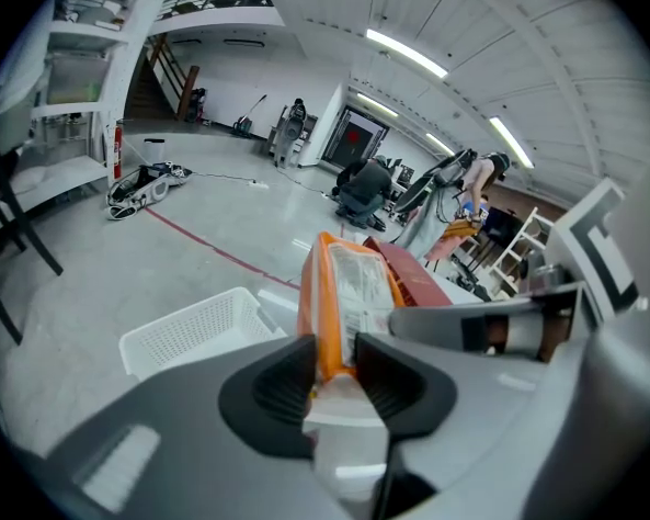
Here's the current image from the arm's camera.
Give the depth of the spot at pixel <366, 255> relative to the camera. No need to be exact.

approx. 16 cm

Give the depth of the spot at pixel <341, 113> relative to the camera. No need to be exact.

approx. 466 cm

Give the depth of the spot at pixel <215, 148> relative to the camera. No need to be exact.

approx. 199 cm

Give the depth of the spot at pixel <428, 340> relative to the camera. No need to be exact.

approx. 9 cm

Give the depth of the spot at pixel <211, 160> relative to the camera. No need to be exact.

approx. 171 cm

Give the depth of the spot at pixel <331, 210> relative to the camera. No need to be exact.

approx. 208 cm

